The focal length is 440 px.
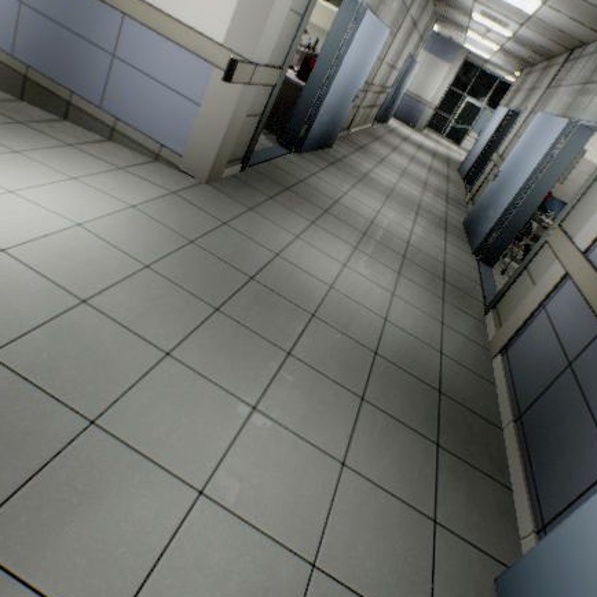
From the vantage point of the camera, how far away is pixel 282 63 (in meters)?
3.99

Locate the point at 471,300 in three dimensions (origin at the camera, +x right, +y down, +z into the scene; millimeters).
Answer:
(1846, 2, 4595)

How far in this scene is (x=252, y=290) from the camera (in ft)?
9.81

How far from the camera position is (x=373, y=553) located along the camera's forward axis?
1906 millimetres

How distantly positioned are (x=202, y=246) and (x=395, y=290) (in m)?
1.78

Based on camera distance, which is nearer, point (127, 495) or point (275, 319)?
point (127, 495)

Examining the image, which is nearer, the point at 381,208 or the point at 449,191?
the point at 381,208

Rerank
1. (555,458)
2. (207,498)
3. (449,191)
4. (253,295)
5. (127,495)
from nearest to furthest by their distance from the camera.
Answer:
(127,495) → (207,498) → (555,458) → (253,295) → (449,191)

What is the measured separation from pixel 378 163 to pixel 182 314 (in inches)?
263

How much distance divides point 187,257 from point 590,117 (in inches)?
178

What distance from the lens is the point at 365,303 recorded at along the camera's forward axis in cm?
354

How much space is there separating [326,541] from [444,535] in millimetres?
633

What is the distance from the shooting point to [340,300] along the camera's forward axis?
134 inches

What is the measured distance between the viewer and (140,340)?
2.25 meters

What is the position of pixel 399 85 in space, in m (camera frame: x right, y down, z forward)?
(3.03, -6.37, 12.32)

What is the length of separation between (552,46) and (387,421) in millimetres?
8641

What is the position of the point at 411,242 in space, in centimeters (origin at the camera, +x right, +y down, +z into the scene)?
(140, -70, 525)

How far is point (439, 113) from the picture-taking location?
1879 cm

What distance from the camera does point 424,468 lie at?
240 cm

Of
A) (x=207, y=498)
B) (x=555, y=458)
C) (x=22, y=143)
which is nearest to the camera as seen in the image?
(x=207, y=498)

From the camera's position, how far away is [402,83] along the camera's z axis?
12.3 m

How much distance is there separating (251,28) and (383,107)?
34.4ft

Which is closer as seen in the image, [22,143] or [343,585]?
[343,585]
